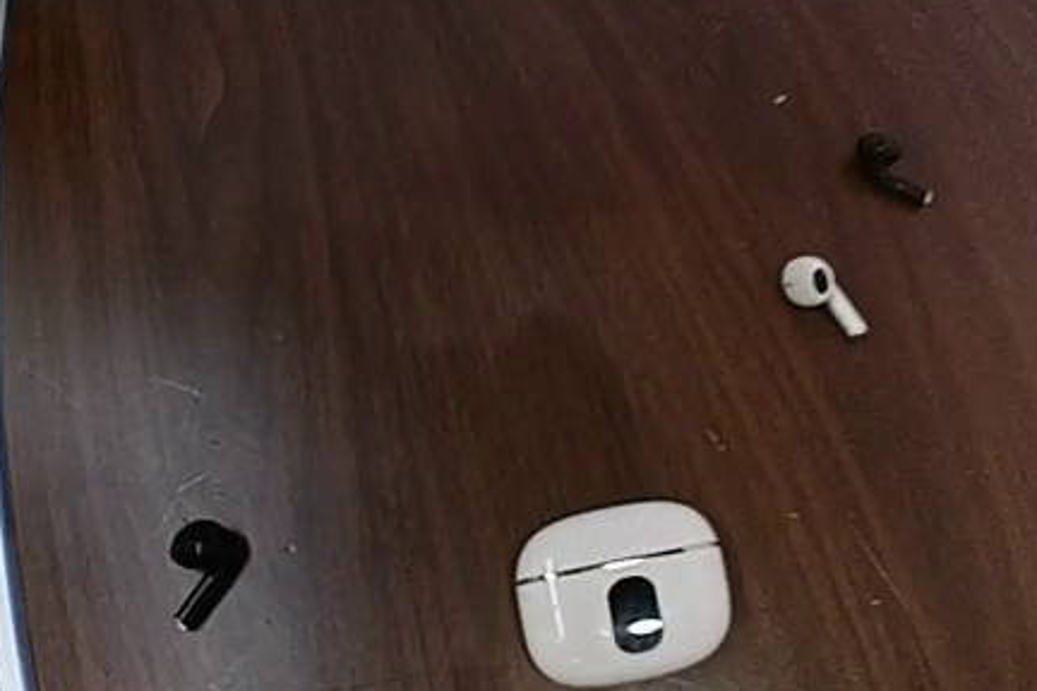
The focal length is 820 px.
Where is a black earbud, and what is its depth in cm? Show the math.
Pixel: (207, 548)
Edge pixels: (171, 555), (227, 592)
Size in the image = √((227 - 171)² + (592 - 555)²) = 67 px
Real size ≈ 1.9 cm
Distance = focal length × real size / size in the image = 820 × 1.9 / 67 = 23.3 cm
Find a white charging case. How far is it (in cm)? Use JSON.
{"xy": [622, 584], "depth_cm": 18.8}
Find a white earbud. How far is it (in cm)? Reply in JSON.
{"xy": [810, 286], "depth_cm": 22.3}
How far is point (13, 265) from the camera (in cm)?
26.4
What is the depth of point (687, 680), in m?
0.201
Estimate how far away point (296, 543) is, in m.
0.223
